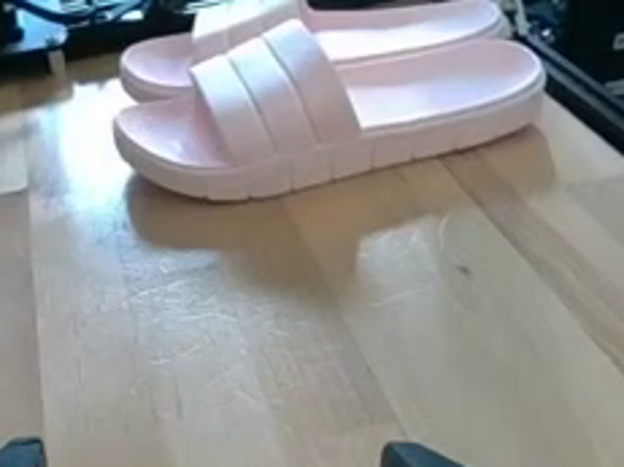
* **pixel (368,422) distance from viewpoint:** 36.2 cm
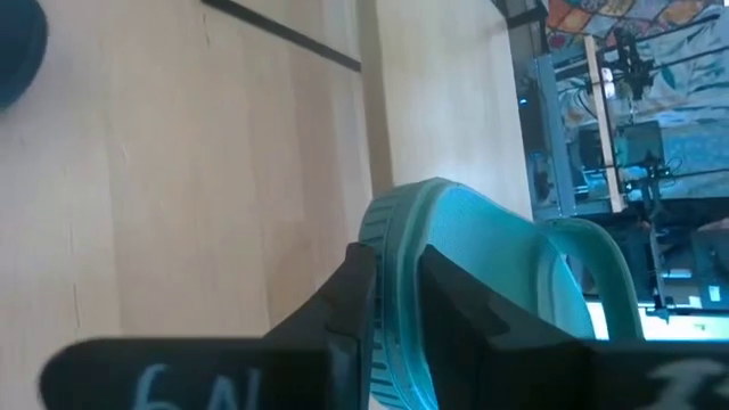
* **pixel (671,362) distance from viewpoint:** 3.5 cm
